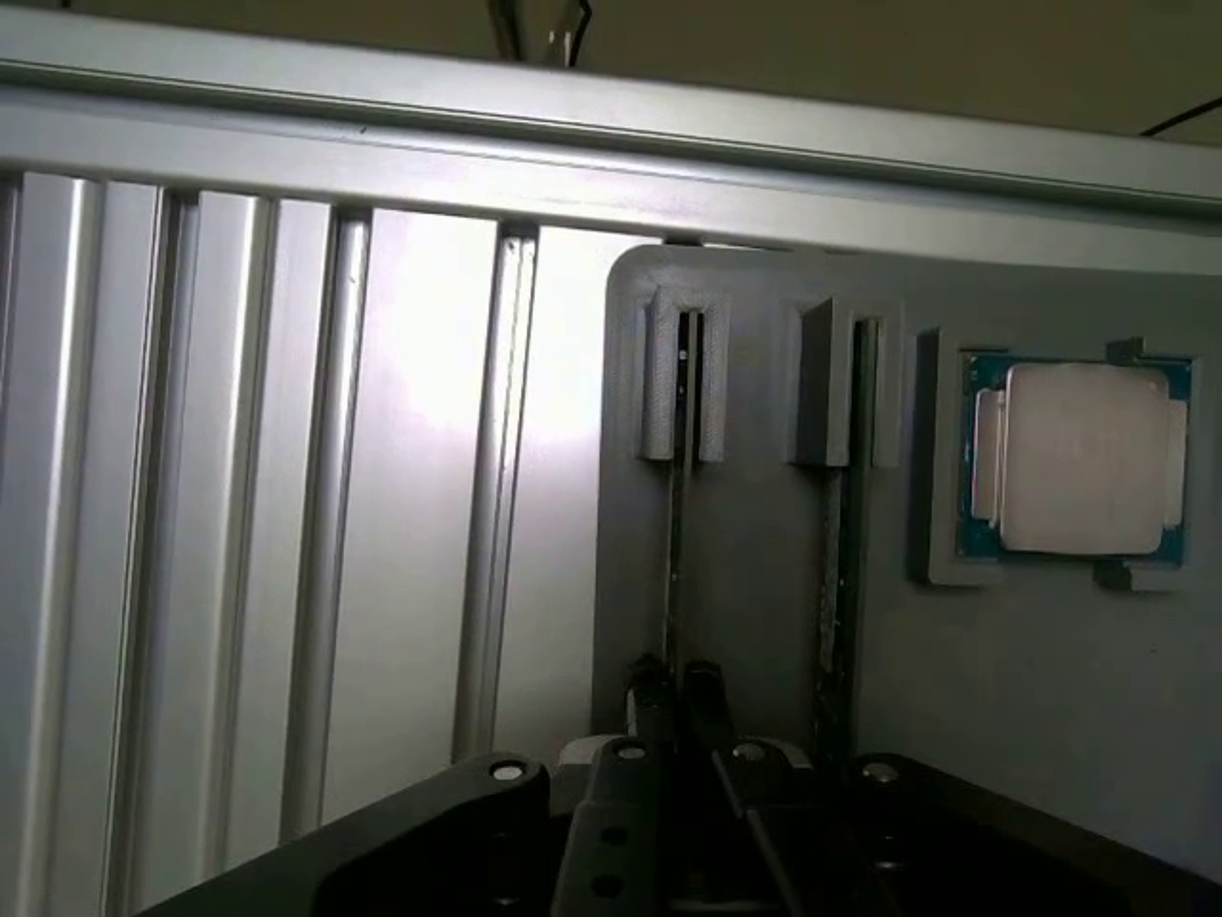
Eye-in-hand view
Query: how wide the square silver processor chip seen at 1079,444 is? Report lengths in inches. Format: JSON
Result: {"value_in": 1.9}
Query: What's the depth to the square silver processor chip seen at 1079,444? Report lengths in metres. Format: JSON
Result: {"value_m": 0.162}
